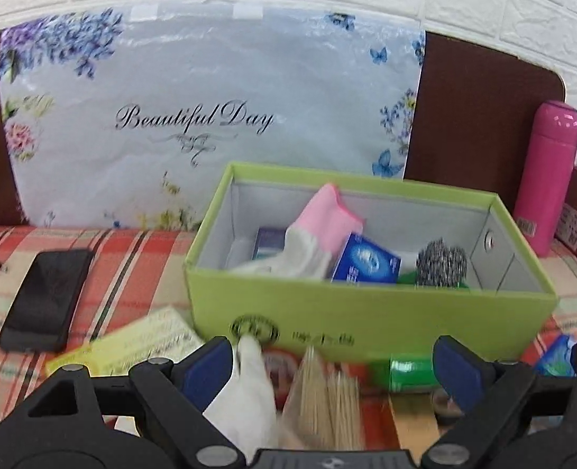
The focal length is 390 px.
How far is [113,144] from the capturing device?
404 millimetres

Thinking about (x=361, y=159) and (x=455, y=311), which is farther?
(x=361, y=159)

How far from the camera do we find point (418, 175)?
44.6cm

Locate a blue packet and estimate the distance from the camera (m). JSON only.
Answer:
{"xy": [364, 261], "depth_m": 0.345}

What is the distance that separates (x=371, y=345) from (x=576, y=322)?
0.253m

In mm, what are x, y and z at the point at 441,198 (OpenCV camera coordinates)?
(154, -37, 377)

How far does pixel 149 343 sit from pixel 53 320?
4.50 inches

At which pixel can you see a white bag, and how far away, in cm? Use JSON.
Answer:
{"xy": [245, 396], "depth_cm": 21.5}

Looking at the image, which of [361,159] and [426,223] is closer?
[426,223]

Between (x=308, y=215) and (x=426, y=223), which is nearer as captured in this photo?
(x=308, y=215)

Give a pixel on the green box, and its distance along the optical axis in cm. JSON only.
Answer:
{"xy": [364, 316], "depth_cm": 26.3}

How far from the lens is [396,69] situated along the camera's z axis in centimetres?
37.9

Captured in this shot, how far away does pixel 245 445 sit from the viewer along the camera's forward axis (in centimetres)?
19.3

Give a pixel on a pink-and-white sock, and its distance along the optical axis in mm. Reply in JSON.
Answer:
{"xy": [319, 232], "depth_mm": 361}

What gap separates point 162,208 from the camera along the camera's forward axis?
0.449 meters

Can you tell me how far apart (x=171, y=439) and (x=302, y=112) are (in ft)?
1.233

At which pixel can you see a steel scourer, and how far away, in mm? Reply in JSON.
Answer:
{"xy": [441, 264], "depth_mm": 322}

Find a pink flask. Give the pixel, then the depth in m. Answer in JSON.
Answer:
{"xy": [547, 176], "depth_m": 0.393}

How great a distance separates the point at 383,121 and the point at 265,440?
0.339m

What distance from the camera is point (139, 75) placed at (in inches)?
14.45

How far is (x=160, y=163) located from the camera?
421 mm

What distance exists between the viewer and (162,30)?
0.345m

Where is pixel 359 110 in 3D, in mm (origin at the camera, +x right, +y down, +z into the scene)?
(74, -133, 401)
